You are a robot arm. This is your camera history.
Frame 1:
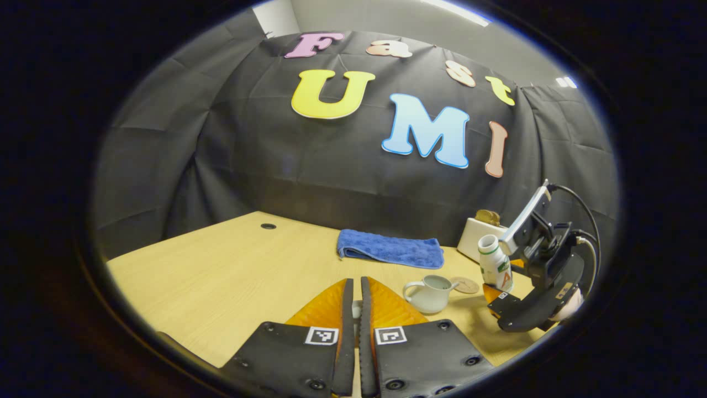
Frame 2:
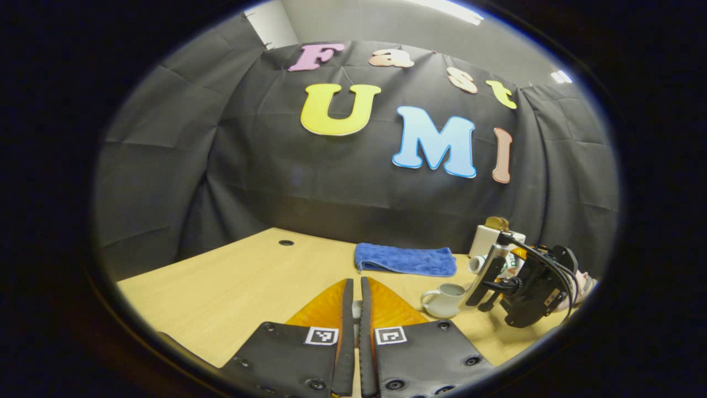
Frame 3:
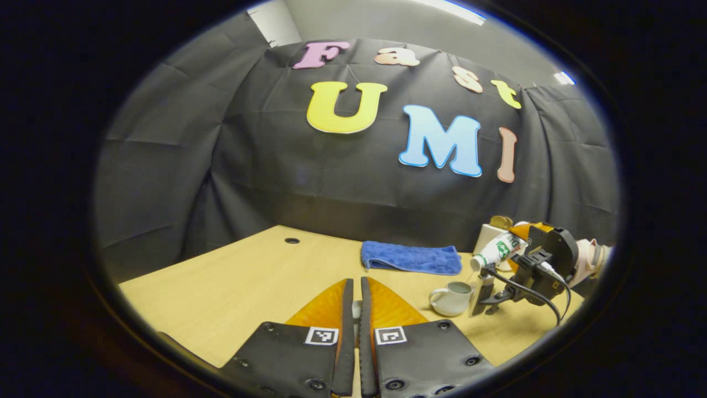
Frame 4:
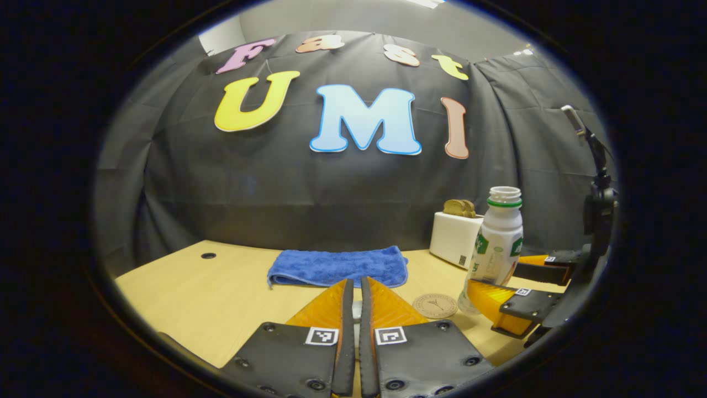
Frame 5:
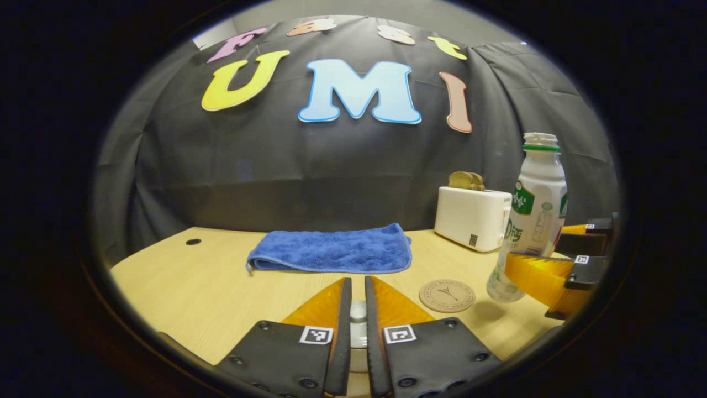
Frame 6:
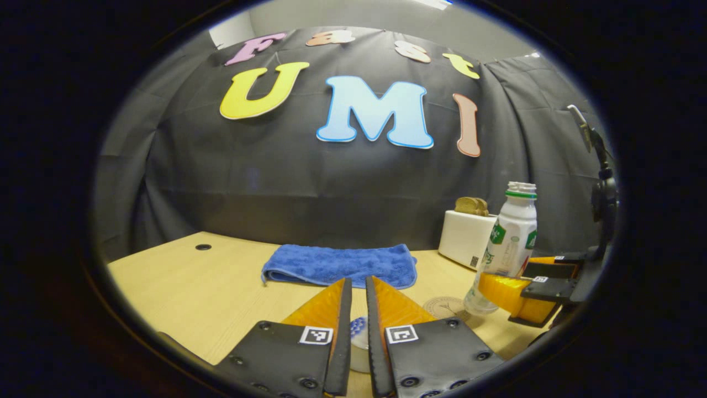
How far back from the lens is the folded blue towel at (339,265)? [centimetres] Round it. Approx. 39 centimetres
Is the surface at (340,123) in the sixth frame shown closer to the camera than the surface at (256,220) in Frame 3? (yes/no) Yes
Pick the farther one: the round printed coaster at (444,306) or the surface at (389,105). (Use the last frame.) The surface at (389,105)
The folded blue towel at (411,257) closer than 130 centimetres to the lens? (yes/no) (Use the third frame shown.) Yes
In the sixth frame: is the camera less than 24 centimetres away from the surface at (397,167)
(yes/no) No
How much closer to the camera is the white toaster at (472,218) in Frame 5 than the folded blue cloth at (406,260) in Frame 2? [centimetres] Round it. 16 centimetres
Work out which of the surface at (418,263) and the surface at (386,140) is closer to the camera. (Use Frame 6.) The surface at (418,263)
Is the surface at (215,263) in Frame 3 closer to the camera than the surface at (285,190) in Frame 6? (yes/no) Yes
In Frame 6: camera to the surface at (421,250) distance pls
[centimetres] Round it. Approx. 58 centimetres
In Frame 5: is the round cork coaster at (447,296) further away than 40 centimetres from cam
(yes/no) No
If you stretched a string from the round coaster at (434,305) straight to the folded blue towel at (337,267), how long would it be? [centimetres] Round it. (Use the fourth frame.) Approx. 26 centimetres
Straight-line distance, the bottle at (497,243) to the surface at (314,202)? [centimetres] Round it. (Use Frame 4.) Approx. 52 centimetres
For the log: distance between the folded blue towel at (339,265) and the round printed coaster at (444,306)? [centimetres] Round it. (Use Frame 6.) Approx. 26 centimetres
